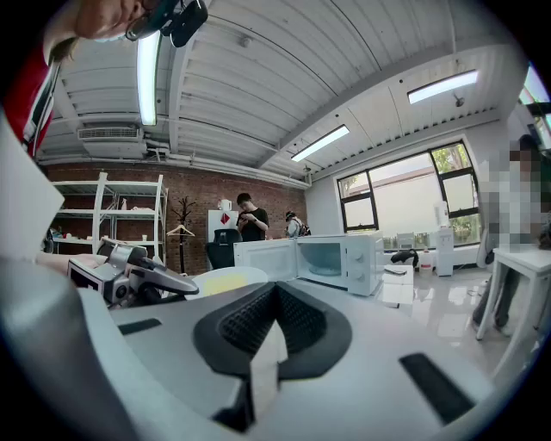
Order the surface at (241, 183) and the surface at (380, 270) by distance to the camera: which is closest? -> the surface at (380, 270)
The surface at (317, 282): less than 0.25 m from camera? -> no
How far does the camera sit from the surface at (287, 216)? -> about 2.57 m
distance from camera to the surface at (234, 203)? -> about 2.72 m
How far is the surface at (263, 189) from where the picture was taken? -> about 3.17 m
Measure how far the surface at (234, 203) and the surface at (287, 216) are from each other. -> about 1.16 m
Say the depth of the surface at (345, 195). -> about 3.17 m
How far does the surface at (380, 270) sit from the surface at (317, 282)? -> about 0.30 m
